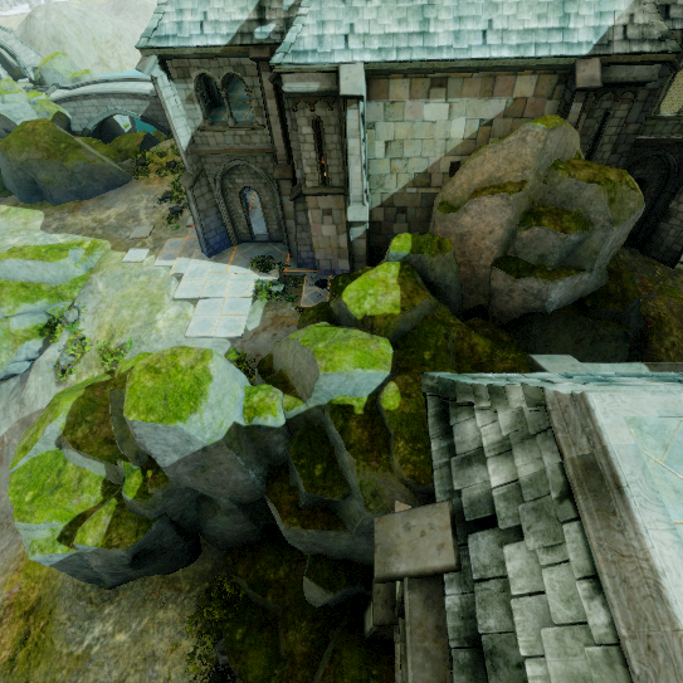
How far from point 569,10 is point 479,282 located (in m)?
8.07

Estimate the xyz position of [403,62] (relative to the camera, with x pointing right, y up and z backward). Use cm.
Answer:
(183, 822, -1152)

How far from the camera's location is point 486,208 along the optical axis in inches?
474

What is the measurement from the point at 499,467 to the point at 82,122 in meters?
46.3

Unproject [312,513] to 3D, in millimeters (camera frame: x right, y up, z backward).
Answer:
(-694, -4318, -10296)

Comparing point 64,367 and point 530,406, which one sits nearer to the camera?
point 530,406

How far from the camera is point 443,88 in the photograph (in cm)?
1228

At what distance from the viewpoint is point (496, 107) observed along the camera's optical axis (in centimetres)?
1257

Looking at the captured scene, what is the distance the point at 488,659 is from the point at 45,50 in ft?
285

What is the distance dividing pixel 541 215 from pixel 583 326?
13.0 ft

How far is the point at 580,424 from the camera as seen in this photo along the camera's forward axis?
12.5ft

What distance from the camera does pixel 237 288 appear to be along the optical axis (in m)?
18.3

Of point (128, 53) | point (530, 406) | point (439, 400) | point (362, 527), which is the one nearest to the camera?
point (530, 406)

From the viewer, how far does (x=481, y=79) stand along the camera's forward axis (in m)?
12.0

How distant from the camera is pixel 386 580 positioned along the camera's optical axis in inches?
187

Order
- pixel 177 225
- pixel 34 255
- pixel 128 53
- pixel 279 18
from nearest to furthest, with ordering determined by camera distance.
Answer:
pixel 279 18, pixel 34 255, pixel 177 225, pixel 128 53

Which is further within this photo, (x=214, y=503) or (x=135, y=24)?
(x=135, y=24)

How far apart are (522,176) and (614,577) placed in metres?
11.3

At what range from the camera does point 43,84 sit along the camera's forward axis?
128 ft

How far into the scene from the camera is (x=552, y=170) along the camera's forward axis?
37.3 feet

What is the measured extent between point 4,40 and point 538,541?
57.1m

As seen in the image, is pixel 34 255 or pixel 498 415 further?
pixel 34 255

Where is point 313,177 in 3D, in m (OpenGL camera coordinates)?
(-0.99, 6.11, -14.94)
